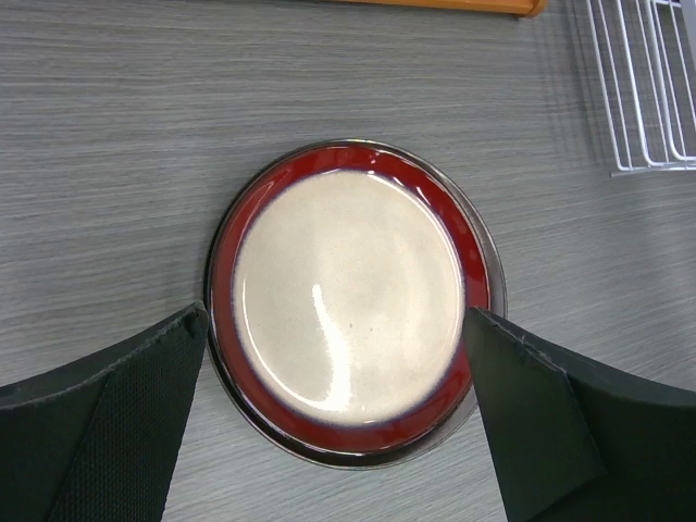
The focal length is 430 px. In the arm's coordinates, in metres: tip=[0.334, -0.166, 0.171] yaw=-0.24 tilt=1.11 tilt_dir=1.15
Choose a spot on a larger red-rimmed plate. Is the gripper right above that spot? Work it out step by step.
Larger red-rimmed plate: at (393, 439)
Where the gripper would land: (273, 331)
Offset right in the picture ~ 0.078 m
Offset up in the picture ~ -0.069 m
Picture right, in the arm's axes = (cos(yaw), sin(yaw)) = (cos(-0.24), sin(-0.24)) = (0.971, -0.238)
Picture up, in the arm's axes = (-sin(yaw), cos(yaw)) = (0.238, 0.971)
Move = offset right * picture right + offset up * picture up = 0.078 * (0.971, -0.238) + (-0.069) * (0.238, 0.971) = (0.059, -0.086) m
Goal = tip + move = (0.334, -0.166) + (0.059, -0.086) = (0.393, -0.252) m
Length of the move = sqrt(0.059**2 + (-0.086)**2) = 0.104 m
Lined up (within 0.02 m)? 0.104 >= 0.02, so no
